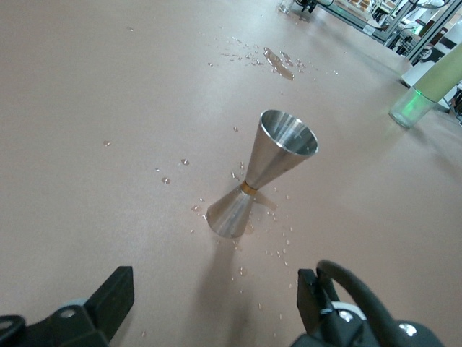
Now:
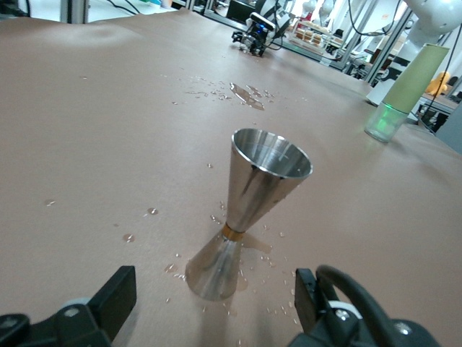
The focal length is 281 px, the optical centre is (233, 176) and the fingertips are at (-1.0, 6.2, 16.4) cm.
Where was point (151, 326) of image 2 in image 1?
[179, 246]
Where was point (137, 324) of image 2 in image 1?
[169, 242]
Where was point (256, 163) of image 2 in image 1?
[275, 138]
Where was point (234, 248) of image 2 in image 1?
[248, 200]
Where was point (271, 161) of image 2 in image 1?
[288, 138]
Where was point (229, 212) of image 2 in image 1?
[249, 172]
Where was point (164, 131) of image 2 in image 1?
[199, 92]
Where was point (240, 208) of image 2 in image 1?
[258, 170]
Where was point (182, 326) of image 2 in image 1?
[201, 250]
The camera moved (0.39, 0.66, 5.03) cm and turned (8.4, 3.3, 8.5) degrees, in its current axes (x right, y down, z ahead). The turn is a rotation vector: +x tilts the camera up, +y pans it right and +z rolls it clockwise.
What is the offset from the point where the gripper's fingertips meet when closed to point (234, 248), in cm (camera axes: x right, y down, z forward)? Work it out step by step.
Match in image 1: (248, 200)
Lens distortion: small
Without the rotation = (248, 200) rotated by (-8.4, -3.3, -8.5) degrees = (239, 241)
Shift in y = 241 - 248 = -7 px, too small to triangulate
Estimated depth: about 19.2 cm
Right of the camera = (x - centre x) * depth / focal length = (234 - 233) * 19.2 / 281 = 0.1 cm
Down from the camera = (y - centre y) * depth / focal length = (248 - 176) * 19.2 / 281 = 4.9 cm
Offset = (right, down, depth) - fingertips = (0.1, 4.9, 19.2) - (-1.0, 6.2, 16.4) = (1.1, -1.3, 2.8) cm
Would closing now pinch that exact spot? no
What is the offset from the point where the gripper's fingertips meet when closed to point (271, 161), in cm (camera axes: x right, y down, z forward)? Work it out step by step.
Match in image 1: (288, 138)
Lens distortion: small
Without the rotation = (288, 138) rotated by (-8.4, -3.3, -8.5) degrees = (268, 173)
Shift in y = 173 - 161 = 12 px
Pixels from centre = 173 - 176 = -3 px
Depth = (focal length * move down - pixels from centre * move ahead) / shift = (281 * 0.66 - (-3) * 5.03) / 12 = (185.46 - (-15.09)) / 12 = 200.55 / 12 = 16.7 cm
Right of the camera = (x - centre x) * depth / focal length = (271 - 233) * 16.7 / 281 = 2.3 cm
Down from the camera = (y - centre y) * depth / focal length = (161 - 176) * 16.7 / 281 = -0.9 cm
Offset = (right, down, depth) - fingertips = (2.3, -0.9, 16.7) - (-1.0, 6.2, 16.4) = (3.3, -7.1, 0.3) cm
Would closing now pinch that exact spot? no
